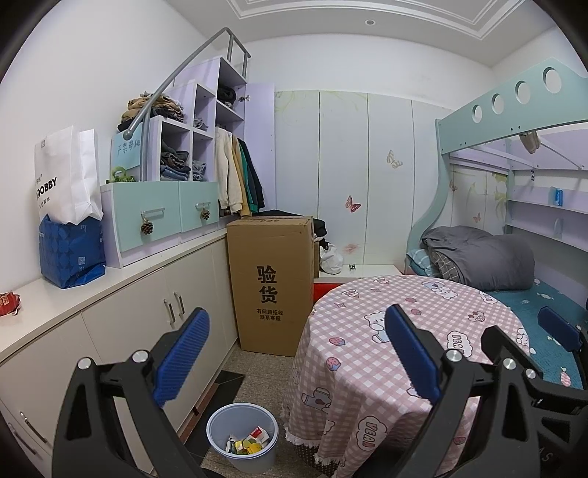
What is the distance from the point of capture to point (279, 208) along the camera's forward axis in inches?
70.47

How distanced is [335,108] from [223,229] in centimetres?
126.6

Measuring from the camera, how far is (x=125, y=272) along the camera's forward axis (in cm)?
56.6

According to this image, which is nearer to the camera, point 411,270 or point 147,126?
point 147,126

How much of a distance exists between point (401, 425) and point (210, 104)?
62.42 inches

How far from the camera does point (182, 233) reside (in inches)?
37.41

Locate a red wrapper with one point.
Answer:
[8, 305]

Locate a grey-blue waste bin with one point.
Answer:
(224, 446)

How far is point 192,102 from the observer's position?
912 millimetres

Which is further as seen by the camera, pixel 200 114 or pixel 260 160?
pixel 260 160

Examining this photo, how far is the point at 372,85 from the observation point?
1457 mm

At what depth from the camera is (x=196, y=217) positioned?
1.042 meters

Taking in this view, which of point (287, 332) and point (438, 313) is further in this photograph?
point (287, 332)

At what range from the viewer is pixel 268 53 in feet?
4.865

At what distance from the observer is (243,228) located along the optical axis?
113.1cm

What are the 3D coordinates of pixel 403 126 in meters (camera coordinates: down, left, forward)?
(-0.965, -0.876, 1.500)

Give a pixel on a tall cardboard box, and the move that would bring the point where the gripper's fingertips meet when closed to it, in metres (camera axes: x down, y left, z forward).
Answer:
(270, 279), offset (0.144, 0.132, 1.049)

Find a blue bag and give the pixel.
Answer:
[71, 253]

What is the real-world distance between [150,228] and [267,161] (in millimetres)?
1161

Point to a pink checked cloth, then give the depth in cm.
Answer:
[360,318], 47.1 cm

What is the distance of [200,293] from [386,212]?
4.767 ft

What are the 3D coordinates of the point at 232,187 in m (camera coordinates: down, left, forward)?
(-0.339, 0.370, 1.269)
